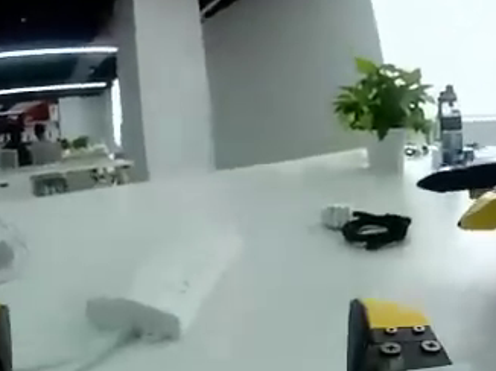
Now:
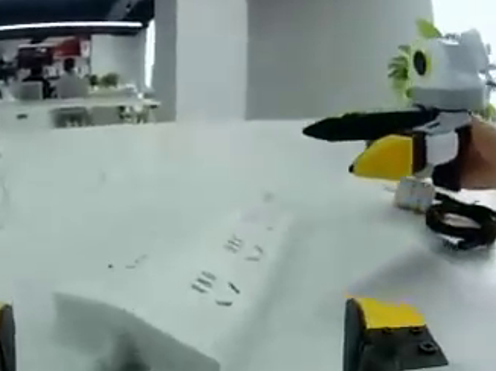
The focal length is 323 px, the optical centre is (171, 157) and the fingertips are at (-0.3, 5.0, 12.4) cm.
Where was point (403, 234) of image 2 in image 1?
[325, 245]
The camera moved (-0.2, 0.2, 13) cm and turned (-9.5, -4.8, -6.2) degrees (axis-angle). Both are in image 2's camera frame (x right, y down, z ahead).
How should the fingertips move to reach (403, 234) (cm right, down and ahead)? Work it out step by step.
Same point in image 1: (325, 245)
Lens distortion: too large to triangulate
Depth: about 24.0 cm
Right of the camera: about 22.0 cm
Down from the camera: about 7.3 cm
Offset = (right, down, depth) - fingertips = (22.0, 7.3, 24.0) - (-0.3, 5.0, 12.4) = (22.3, 2.3, 11.6) cm
Would the fingertips close on that exact spot? no
